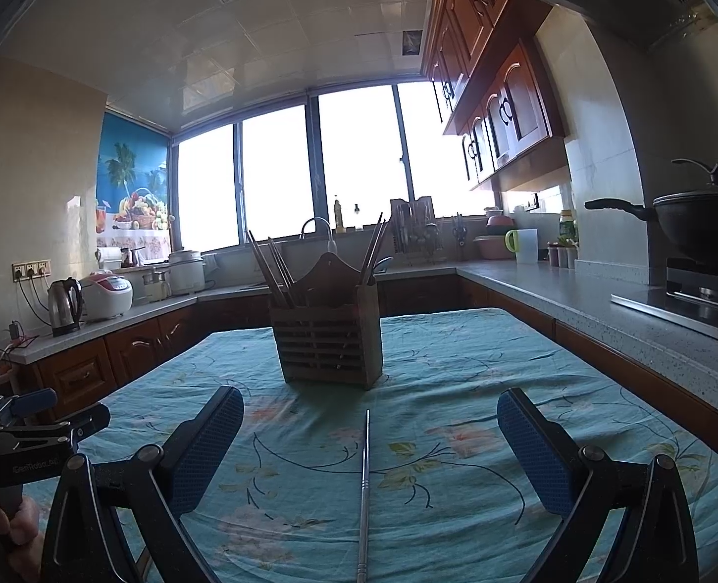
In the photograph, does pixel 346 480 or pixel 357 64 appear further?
pixel 357 64

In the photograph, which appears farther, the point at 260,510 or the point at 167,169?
the point at 167,169

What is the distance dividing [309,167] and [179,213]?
123.7cm

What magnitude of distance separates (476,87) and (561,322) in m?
1.269

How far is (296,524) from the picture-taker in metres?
0.167

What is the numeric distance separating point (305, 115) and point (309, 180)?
0.565 meters

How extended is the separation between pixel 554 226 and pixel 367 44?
62.95 inches

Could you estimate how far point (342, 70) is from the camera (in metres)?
1.818

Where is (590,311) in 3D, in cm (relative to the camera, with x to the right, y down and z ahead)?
(37.5, 3.0, 39.0)

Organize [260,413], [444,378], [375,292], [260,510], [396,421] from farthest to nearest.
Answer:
1. [375,292]
2. [444,378]
3. [260,413]
4. [396,421]
5. [260,510]

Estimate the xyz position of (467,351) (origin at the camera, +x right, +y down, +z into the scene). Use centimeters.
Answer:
(17.6, 9.7, 46.9)

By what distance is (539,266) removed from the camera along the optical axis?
1.061 meters

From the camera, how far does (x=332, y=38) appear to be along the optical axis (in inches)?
55.39

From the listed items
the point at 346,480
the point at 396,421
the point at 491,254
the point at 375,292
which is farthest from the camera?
the point at 491,254

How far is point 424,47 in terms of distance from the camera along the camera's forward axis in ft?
4.969

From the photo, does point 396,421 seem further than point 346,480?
Yes

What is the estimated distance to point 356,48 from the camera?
5.044 feet

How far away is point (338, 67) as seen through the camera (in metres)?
1.769

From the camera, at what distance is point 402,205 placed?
5.738 feet

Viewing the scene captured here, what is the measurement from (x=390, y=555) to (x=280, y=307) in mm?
353

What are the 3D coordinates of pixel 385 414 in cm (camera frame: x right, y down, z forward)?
(2.9, 13.6, 31.7)

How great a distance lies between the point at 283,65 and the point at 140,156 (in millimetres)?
1306

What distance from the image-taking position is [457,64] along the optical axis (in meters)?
1.182
